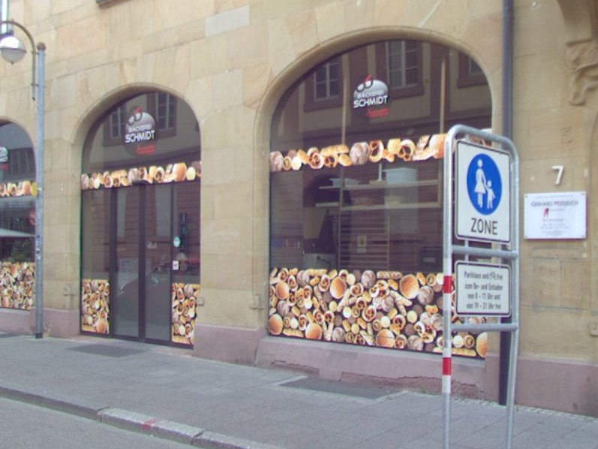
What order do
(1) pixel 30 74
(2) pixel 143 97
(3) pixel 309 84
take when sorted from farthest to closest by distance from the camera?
(1) pixel 30 74, (2) pixel 143 97, (3) pixel 309 84

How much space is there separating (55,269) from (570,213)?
27.1 ft

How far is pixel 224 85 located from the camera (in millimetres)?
9522

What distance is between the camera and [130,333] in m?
11.1

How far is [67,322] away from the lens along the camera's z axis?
11638mm

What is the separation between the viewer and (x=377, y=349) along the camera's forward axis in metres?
8.11

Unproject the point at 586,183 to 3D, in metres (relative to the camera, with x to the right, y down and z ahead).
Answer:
(2.47, -0.35, 6.56)

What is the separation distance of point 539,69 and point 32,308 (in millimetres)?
9021

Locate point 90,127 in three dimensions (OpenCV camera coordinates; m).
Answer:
(-3.29, -1.49, 11.71)

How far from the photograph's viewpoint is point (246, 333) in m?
9.10

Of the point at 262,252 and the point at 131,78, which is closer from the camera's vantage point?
the point at 262,252

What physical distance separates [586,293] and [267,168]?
161 inches

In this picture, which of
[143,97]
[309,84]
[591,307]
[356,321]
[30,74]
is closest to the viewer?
[591,307]

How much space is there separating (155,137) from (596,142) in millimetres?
6231

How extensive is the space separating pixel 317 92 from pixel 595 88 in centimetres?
509

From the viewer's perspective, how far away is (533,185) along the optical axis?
15.7 meters

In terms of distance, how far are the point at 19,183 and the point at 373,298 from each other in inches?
302

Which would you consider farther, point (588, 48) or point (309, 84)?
point (309, 84)

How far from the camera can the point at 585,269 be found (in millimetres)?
6535

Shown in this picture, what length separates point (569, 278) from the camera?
261 inches

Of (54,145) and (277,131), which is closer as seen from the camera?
(277,131)

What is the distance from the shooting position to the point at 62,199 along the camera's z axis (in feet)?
38.7

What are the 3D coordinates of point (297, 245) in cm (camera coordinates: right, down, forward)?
(-3, 25, 960)
